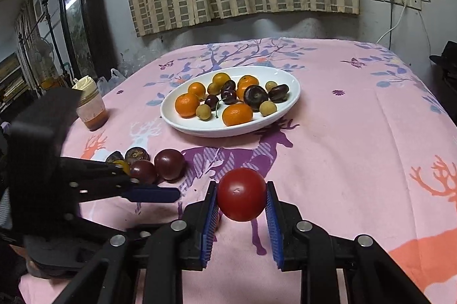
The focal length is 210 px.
1. Would a depth camera at this viewpoint give the red tomato at <241, 192> a greater depth reading than the jar?
No.
2. If a scanner moves across this frame left to right, which of the red tomato at <241, 192> or the jar gets scanned earlier?
The jar.
3. Is it false that the red tomato at <241, 192> is closer to the camera than the jar?
No.
4. To give the jar more sideways clearance from the red tomato at <241, 192>, which way should the jar be slid in the image, left or right?
Left.
